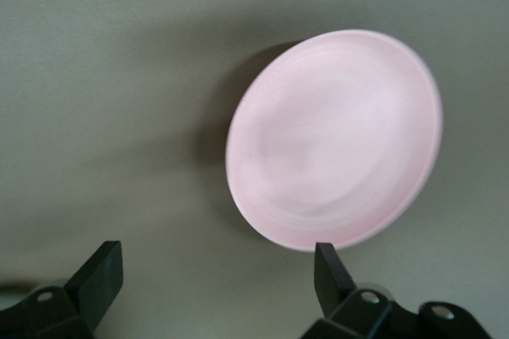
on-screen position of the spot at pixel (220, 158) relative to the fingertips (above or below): Above.
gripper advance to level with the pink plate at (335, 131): 14.3 centimeters.
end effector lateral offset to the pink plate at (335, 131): 9.8 centimeters right.
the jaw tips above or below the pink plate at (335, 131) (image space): Below.
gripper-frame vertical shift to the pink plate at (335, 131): 5.5 centimeters up.
